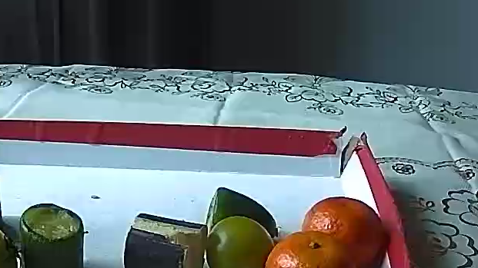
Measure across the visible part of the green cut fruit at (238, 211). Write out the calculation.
Real size: about 3.7 cm
Edge pixels: (209, 208), (273, 216)
Apparent size = sqrt((273 - 209)^2 + (216 - 208)^2) = 64 px
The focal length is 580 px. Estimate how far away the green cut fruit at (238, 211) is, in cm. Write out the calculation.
Distance from the camera = focal length * real size / apparent size = 580 * 3.7 / 64 = 33.5 cm
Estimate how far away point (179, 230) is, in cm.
28.1
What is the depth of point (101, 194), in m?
0.38
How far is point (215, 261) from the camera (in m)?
0.29
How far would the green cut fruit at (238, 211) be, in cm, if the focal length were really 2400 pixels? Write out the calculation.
Distance from the camera = focal length * real size / apparent size = 2400 * 3.7 / 64 = 138.8 cm
